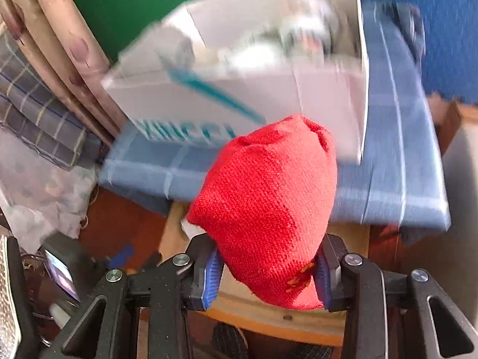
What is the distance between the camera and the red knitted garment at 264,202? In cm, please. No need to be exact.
8
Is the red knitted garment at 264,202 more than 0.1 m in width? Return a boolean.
False
